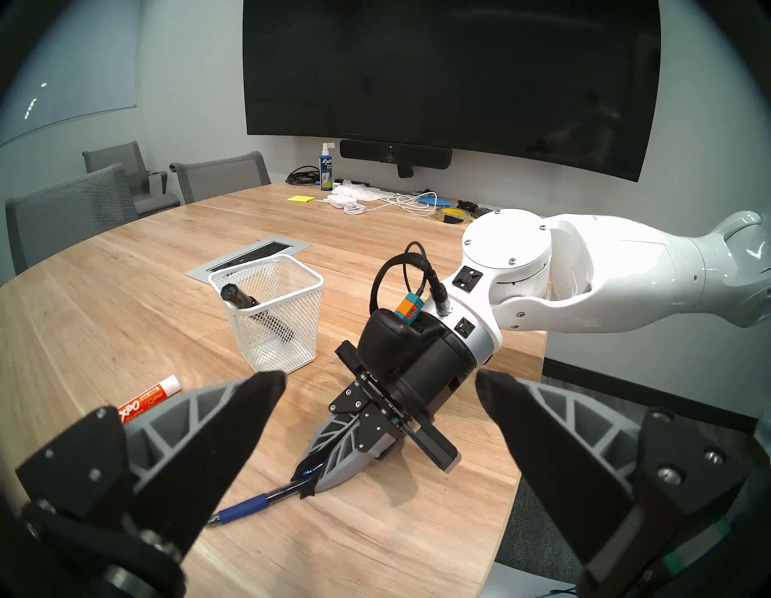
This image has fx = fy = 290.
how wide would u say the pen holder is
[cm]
9.1 cm.
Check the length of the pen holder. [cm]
13.3 cm.
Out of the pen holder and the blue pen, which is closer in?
The blue pen.
